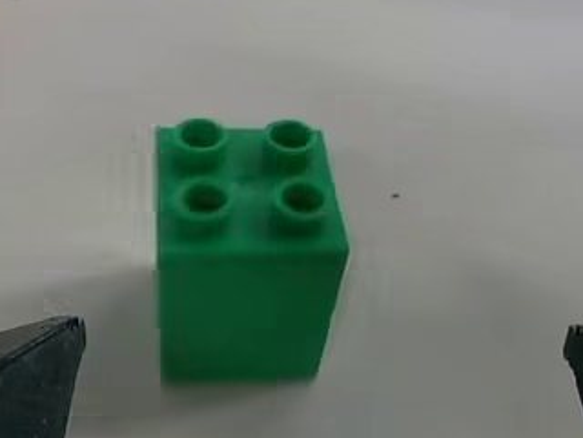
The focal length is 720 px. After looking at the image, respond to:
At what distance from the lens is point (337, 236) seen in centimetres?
12.1

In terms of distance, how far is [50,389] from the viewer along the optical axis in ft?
0.279

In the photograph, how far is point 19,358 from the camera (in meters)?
0.078

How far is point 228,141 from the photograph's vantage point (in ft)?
0.438

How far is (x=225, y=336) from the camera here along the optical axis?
5.09 inches

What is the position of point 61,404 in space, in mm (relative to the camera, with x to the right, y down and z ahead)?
(-29, 23, 88)

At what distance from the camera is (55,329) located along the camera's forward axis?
0.300 ft

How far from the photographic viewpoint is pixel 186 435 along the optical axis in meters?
0.129

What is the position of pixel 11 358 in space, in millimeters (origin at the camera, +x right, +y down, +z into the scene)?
(-30, 15, 76)

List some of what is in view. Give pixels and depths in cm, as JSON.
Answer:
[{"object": "green cube", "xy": [246, 249], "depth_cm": 11.7}]

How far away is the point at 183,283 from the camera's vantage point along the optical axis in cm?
12.0
